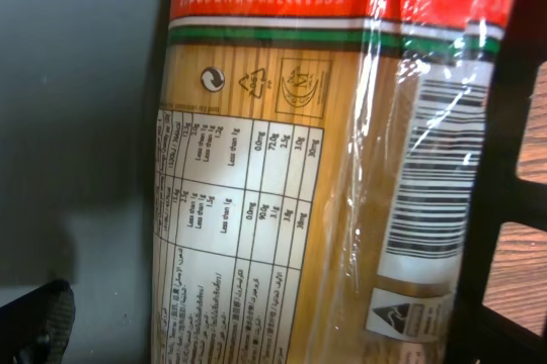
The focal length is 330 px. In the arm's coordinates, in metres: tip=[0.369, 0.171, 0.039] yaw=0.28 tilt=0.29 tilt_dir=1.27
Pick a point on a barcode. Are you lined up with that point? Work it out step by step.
Barcode: pixel (426, 229)
Spot straight below the gripper: (238, 299)
Offset right in the picture ≈ 0.034 m
Offset up in the picture ≈ 0.030 m
Picture right, in the arm's axes = (cos(yaw), sin(yaw)) = (cos(0.28), sin(0.28)) = (0.961, 0.276)
Picture up, in the arm's axes = (-sin(yaw), cos(yaw)) = (-0.276, 0.961)
Move = offset right * picture right + offset up * picture up = 0.034 * (0.961, 0.276) + 0.030 * (-0.276, 0.961) = (0.024, 0.038) m
New position = tip + move = (0.369, 0.171) + (0.024, 0.038) = (0.393, 0.209) m
Distance to move = sqrt(0.024^2 + 0.038^2) = 0.045 m
Lined up (within 0.02 m)? 0.045 >= 0.02, so no
